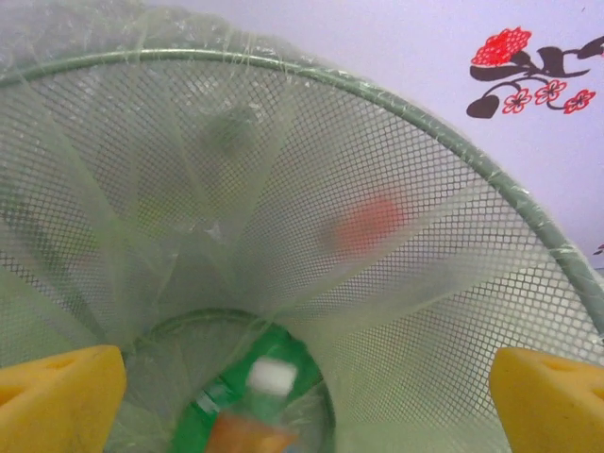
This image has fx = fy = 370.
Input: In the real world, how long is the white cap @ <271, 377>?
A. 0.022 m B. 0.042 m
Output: B
